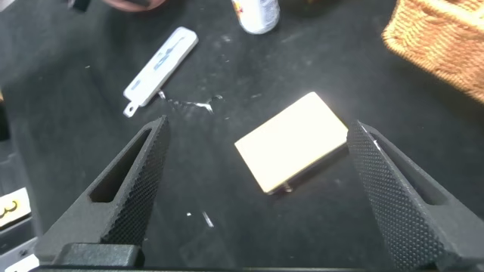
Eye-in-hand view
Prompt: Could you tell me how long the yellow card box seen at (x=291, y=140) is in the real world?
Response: Roughly 9.8 cm.

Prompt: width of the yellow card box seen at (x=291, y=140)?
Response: Roughly 6.1 cm.

